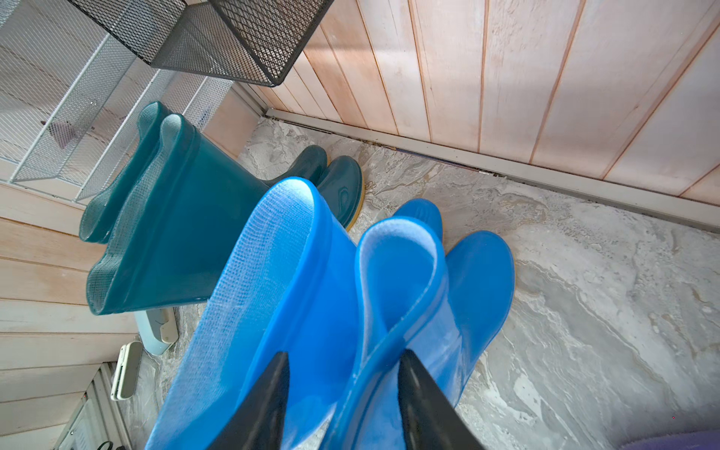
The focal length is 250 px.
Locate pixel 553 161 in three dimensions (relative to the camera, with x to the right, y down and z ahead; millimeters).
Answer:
(261, -70, 314)

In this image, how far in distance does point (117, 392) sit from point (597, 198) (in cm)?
87.1

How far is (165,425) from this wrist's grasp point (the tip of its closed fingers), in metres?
0.103

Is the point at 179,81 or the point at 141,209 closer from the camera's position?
the point at 141,209

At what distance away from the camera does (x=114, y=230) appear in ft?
0.697

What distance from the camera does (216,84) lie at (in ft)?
1.608

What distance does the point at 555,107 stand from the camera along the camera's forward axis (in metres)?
0.257

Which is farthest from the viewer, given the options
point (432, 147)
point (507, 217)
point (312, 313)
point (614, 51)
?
point (432, 147)

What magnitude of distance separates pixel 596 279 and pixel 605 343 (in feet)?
0.193

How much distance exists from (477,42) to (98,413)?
3.092 feet

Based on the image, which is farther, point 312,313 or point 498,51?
point 498,51

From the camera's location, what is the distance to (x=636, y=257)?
0.259 meters

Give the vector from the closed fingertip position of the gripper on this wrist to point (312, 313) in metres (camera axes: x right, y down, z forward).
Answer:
(-0.018, -0.007, 0.035)

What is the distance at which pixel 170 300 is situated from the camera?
23.8 centimetres

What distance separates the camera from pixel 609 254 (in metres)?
0.269

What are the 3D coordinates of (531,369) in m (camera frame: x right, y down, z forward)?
(0.199, 0.147, 0.268)

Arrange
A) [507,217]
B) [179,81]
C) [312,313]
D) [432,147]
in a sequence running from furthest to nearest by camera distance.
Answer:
[179,81], [432,147], [507,217], [312,313]

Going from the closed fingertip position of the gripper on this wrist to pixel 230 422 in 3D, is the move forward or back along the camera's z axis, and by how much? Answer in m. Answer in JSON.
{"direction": "back", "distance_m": 0.034}

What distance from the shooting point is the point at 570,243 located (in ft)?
0.939

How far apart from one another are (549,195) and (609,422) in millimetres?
218

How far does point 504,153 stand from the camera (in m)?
0.348

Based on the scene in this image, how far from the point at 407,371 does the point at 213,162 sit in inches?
9.12

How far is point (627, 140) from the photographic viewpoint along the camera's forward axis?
24.5 centimetres

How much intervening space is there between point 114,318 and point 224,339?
69.9 centimetres

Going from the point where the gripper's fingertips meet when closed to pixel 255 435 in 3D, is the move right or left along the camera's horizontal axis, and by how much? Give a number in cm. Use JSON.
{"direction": "left", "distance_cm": 2.1}

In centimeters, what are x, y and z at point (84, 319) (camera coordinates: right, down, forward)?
(-58.4, 20.5, 56.4)

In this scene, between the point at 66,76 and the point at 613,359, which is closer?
the point at 613,359
